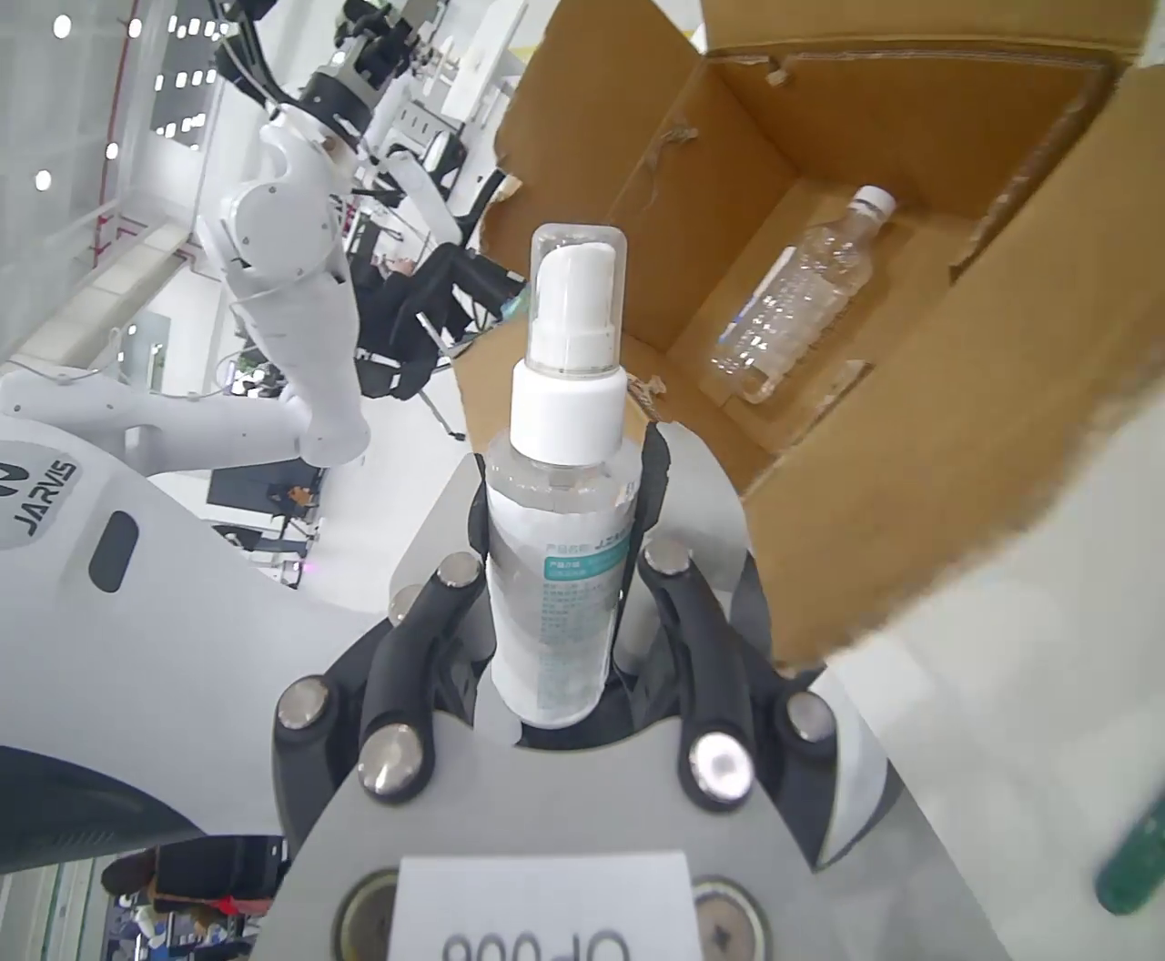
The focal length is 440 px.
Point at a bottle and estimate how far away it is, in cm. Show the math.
Position in the image: (564, 469)
Endpoints: (485, 476), (639, 476)
Size in pixels = 639 - 485 = 154 px
Physical size ≈ 3.5 cm
Distance = focal length · physical size / size in pixels = 440 · 3.5 / 154 = 10.0 cm
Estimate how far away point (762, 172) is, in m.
0.405
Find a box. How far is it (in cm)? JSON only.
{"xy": [980, 78], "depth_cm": 17.2}
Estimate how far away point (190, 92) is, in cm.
487.6
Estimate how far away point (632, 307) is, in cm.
46.1
